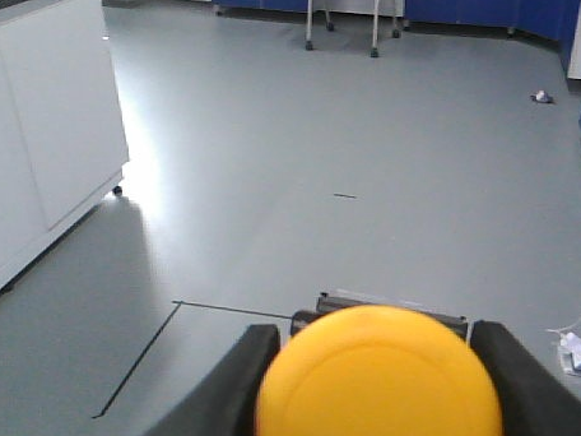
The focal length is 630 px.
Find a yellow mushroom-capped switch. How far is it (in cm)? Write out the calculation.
Location: (379, 417)
Endpoints: (256, 422), (501, 422)
Span in pixels = 501 − 256 = 245 px
Actual span ≈ 3.7 cm
Depth = focal length × actual span / span in pixels = 630 × 3.7 / 245 = 9.5 cm
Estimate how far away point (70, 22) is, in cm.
191.3
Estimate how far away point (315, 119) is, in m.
3.08
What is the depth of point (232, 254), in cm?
202.6
